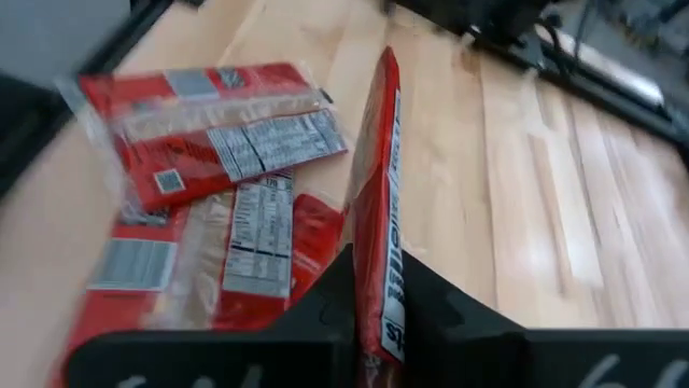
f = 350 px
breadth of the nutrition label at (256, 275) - 3.7 cm
